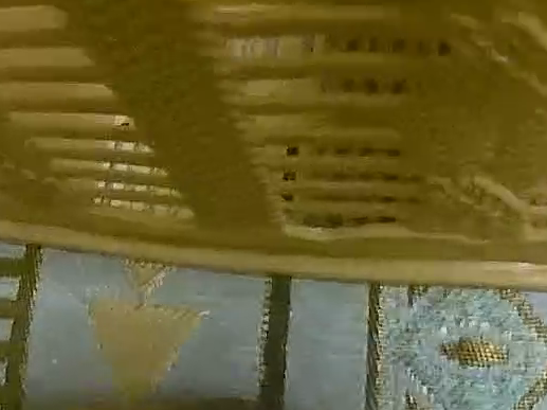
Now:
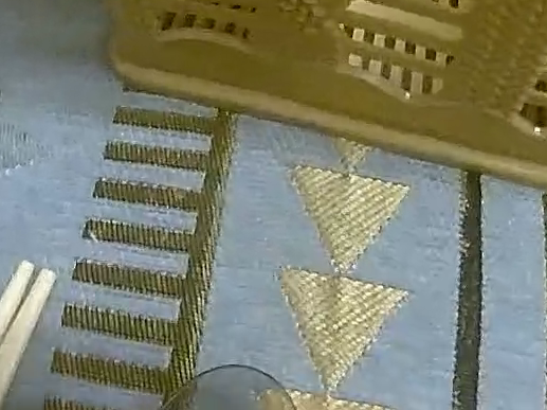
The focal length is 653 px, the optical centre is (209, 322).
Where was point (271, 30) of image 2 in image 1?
[16, 186]
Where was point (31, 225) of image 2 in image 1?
out of view
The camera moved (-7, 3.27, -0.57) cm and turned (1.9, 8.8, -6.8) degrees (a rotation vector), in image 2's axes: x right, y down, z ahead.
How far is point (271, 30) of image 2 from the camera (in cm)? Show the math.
In image 1: (16, 186)
Lens distortion: too large to triangulate
Depth by eye ≈ 13.0 cm
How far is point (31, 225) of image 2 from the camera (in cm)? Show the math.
In image 1: out of view, so can't triangulate
Depth by eye ≈ 15.0 cm
